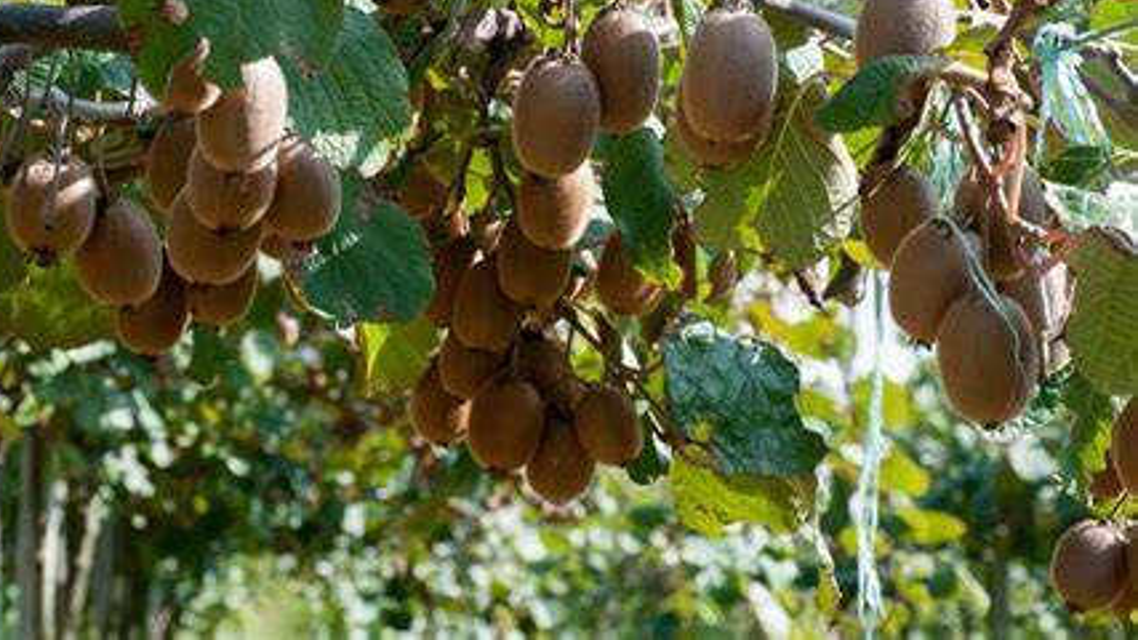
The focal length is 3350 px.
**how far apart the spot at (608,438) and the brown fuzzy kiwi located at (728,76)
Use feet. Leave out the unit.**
1.6

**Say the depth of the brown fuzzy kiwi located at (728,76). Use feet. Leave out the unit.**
5.7

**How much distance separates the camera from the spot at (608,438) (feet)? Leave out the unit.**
7.2

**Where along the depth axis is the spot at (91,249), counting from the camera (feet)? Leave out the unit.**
6.5

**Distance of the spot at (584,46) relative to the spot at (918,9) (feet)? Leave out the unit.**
0.7

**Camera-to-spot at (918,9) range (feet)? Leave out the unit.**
5.6

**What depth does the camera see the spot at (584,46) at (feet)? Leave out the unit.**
6.0

